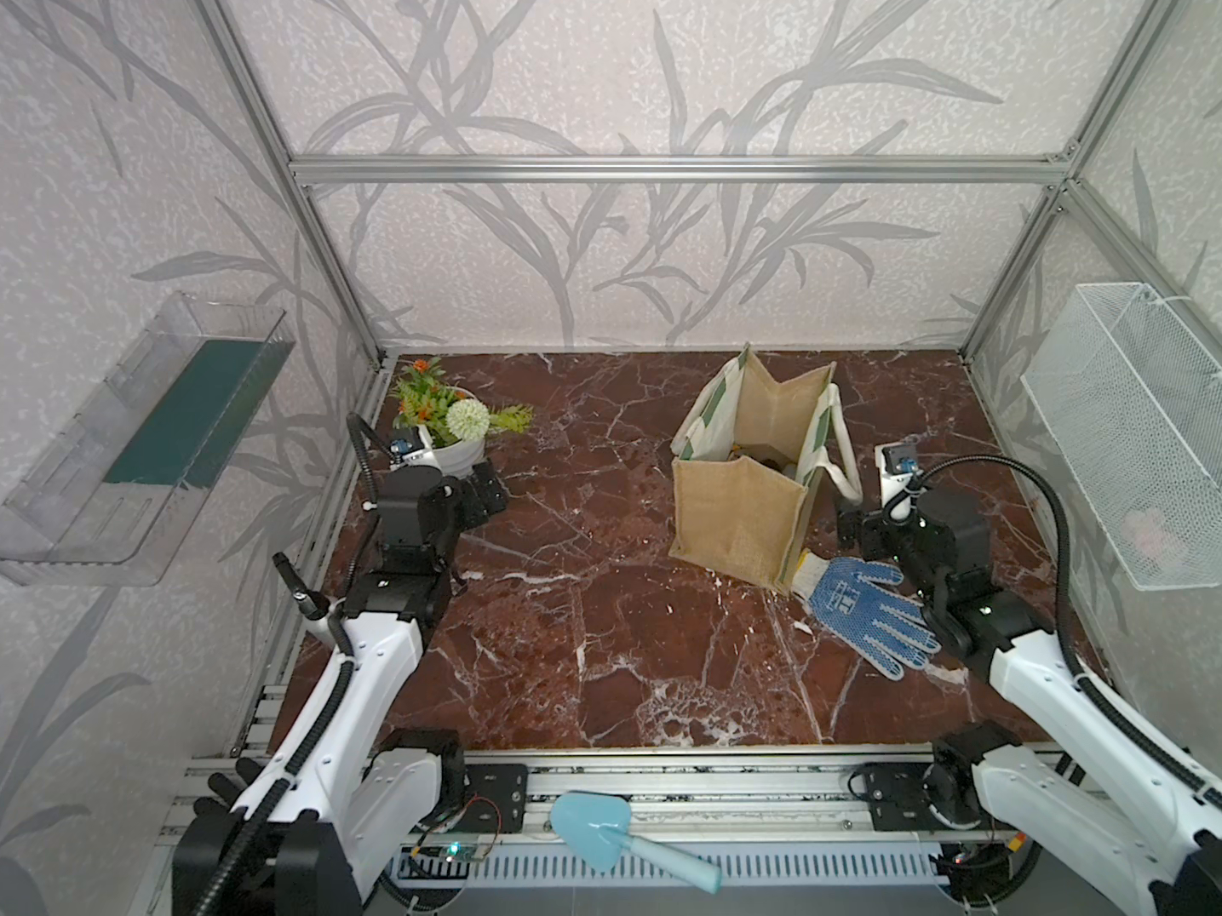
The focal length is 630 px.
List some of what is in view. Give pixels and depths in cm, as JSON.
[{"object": "silver black bottle", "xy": [301, 593], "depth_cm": 74.5}, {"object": "white wire mesh basket", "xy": [1156, 475], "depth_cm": 80.6}]
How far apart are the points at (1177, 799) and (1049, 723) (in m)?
0.097
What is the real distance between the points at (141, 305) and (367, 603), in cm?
45.8
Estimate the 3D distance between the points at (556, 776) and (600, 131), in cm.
88.9
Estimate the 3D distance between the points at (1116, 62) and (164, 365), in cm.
128.4
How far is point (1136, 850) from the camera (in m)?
0.492
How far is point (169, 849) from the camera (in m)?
0.726
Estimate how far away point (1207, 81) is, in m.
0.758
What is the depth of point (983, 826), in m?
0.733
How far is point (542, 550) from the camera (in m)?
0.965
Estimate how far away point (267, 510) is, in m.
0.947
